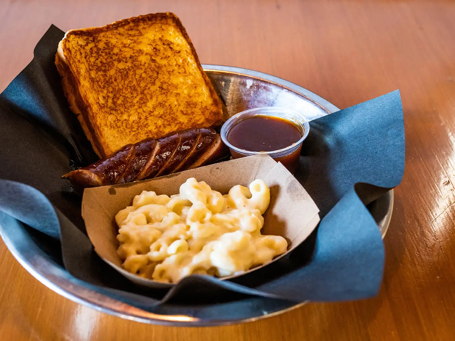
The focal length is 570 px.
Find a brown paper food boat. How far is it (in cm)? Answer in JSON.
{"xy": [221, 179], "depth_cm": 40.1}
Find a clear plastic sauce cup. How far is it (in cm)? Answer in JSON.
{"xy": [267, 134], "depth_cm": 43.2}
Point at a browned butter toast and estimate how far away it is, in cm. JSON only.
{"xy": [135, 80], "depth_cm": 46.1}
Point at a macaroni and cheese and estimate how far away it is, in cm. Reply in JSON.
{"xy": [197, 232], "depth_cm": 34.0}
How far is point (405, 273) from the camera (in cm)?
36.5
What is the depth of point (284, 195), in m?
0.38
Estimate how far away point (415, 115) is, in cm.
50.3
